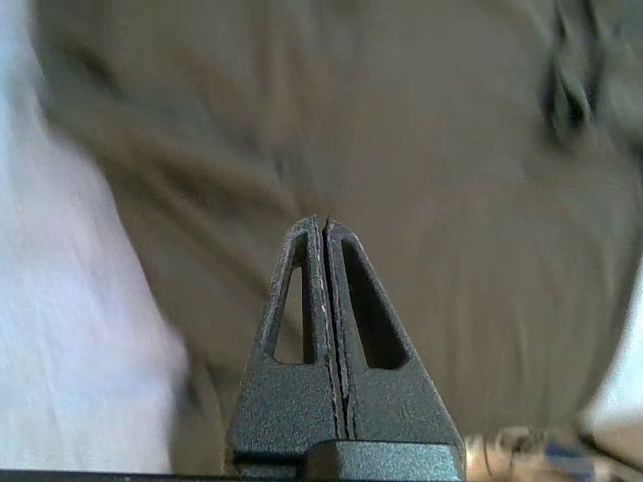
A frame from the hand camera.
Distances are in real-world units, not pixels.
the spot at pixel x=479, y=60 / the spot at pixel x=429, y=353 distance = 21.5 centimeters
the spot at pixel x=635, y=220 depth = 43.8 centimeters
the spot at pixel x=315, y=188 distance from lens = 27.0 centimeters
depth of the spot at pixel x=531, y=161 = 35.7 centimeters
distance camera to the spot at pixel x=479, y=60 = 31.9 centimeters
the spot at pixel x=429, y=353 camera range = 33.8 centimeters
measured depth of the spot at pixel x=157, y=405 = 23.8 centimeters
